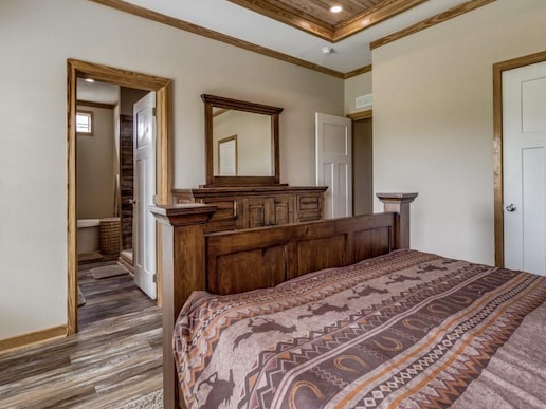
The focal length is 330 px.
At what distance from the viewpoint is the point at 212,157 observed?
337 cm

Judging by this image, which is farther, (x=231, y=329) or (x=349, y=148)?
(x=349, y=148)

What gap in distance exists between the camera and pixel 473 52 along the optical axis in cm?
283

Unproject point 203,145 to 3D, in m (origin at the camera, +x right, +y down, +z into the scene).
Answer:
(-0.71, -0.61, 3.34)

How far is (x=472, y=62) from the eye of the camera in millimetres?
2845

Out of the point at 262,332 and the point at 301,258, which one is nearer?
the point at 262,332

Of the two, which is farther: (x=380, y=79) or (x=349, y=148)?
(x=349, y=148)

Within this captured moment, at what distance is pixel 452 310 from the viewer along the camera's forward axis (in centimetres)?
120

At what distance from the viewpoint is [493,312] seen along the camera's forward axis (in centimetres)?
118

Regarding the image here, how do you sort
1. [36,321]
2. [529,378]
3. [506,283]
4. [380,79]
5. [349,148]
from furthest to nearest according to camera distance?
1. [349,148]
2. [380,79]
3. [36,321]
4. [506,283]
5. [529,378]

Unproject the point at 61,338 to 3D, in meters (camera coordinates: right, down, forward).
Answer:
(-1.61, 1.02, 2.57)

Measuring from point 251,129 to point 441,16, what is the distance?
2.20 m

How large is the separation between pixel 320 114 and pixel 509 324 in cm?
344

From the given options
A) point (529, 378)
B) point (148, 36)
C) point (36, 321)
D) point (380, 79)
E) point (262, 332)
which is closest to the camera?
point (529, 378)

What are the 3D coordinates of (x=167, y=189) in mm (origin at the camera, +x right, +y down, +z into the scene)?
(-1002, -147, 3134)

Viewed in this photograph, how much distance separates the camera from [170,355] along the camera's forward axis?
1.38 meters

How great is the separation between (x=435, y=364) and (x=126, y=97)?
5.37 m

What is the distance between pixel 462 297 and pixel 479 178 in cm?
195

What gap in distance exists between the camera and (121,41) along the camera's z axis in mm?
2818

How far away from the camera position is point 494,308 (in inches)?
48.1

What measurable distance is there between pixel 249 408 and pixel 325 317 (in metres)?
0.41

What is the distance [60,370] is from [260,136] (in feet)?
9.02

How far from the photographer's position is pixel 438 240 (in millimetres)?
3177
